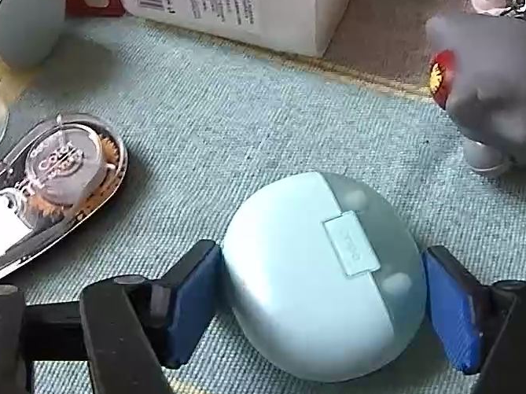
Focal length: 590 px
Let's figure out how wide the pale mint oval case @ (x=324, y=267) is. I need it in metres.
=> 0.045 m
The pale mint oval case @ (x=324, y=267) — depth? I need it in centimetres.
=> 12.6 cm
